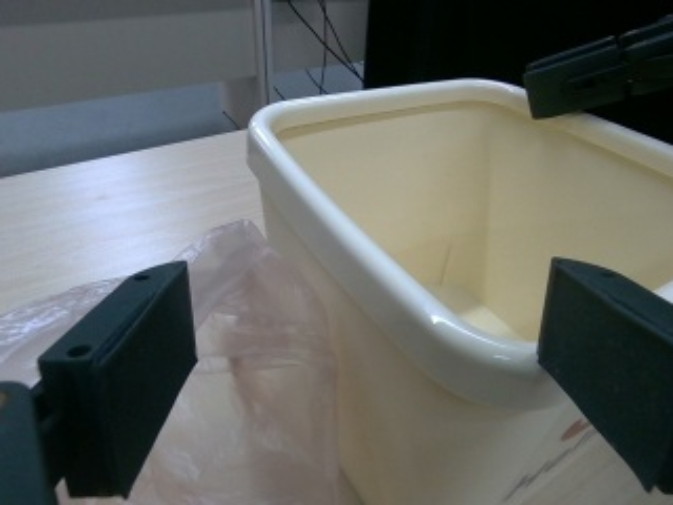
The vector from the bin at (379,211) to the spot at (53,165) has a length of 1.95 m.
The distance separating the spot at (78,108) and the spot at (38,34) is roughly 1.00 m.
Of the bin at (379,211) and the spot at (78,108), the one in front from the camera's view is the bin at (379,211).
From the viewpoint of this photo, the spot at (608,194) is 0.22 m away.
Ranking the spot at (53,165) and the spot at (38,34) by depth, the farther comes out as the spot at (53,165).
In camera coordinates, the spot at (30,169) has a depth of 1.76 m.
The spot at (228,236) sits 0.13 m from the camera.
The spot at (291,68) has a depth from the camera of 1.74 m.
